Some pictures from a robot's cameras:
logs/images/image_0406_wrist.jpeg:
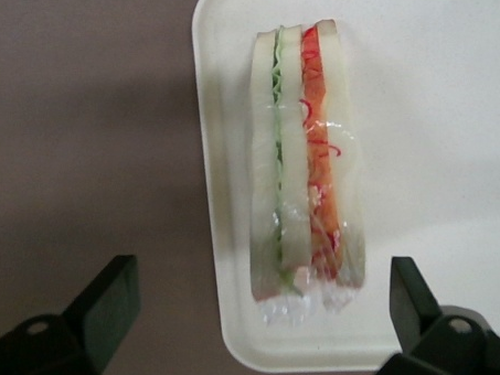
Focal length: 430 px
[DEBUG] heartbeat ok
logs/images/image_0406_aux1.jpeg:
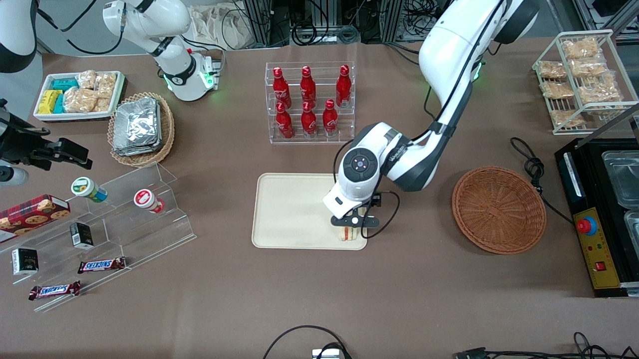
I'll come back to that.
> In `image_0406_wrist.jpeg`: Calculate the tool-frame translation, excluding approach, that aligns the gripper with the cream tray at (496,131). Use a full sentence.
Lining up the fingers on the cream tray at (496,131) means moving them 13.5 cm right and 3.1 cm up.
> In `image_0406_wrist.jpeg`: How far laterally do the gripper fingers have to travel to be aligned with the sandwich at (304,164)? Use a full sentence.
The TCP must translate sideways to align with the sandwich at (304,164), by 1.4 cm right.
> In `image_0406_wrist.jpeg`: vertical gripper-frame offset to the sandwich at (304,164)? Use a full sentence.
On the wrist cam picture, the sandwich at (304,164) is away from where the fingers aim, vertically, by 2.8 cm up.
